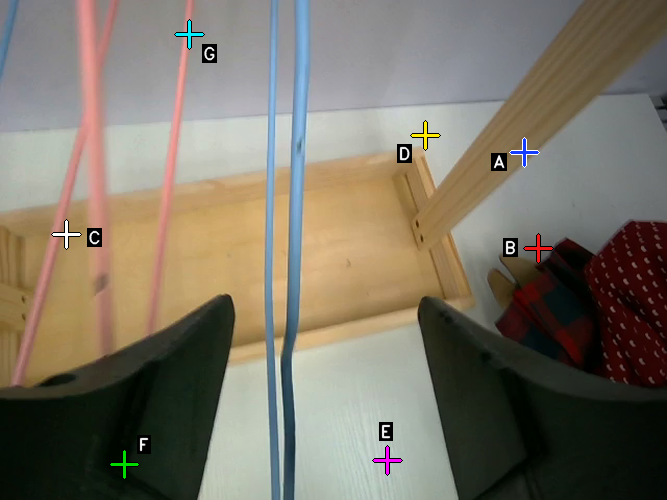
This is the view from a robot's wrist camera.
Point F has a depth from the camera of 3 inches.
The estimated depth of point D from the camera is 26 inches.
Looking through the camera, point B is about 24 inches away.
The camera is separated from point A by 13 inches.
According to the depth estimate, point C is 21 inches from the camera.
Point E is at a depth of 19 inches.
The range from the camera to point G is 18 inches.
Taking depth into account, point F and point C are 22 inches apart.
